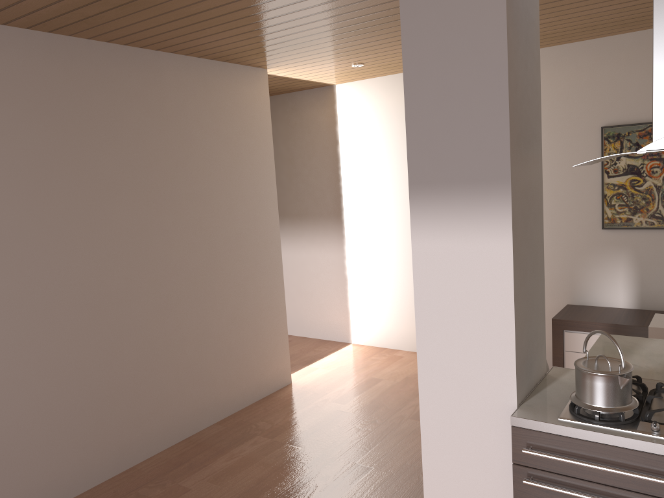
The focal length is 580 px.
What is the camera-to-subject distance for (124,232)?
3.67 metres

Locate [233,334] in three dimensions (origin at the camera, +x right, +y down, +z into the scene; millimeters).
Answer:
(-767, 671, 4491)

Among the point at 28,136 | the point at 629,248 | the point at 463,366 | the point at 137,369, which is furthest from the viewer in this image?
the point at 629,248

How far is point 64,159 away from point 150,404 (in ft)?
5.51

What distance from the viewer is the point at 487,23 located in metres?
1.98

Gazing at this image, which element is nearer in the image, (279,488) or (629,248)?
(279,488)

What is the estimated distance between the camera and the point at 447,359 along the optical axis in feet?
7.38

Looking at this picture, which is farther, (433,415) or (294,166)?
(294,166)

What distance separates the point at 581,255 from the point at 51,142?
3.96 m

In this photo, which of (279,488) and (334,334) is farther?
(334,334)

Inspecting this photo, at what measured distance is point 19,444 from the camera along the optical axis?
3158 mm

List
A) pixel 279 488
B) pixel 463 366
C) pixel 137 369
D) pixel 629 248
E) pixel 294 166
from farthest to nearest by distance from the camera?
pixel 294 166, pixel 629 248, pixel 137 369, pixel 279 488, pixel 463 366

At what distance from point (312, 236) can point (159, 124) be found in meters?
2.66

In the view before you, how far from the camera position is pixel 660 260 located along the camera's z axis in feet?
14.4

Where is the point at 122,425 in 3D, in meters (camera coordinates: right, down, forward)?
(-1.34, 1.13, 3.69)

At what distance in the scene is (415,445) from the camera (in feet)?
12.4

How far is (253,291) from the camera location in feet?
15.3

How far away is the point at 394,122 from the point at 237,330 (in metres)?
2.48

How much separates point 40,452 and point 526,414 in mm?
2694

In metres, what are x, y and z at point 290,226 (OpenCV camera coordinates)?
(-0.46, -0.25, 6.41)

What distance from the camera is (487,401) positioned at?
7.14 feet

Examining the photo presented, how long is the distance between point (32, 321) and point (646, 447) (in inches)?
118

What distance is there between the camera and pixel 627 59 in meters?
4.31
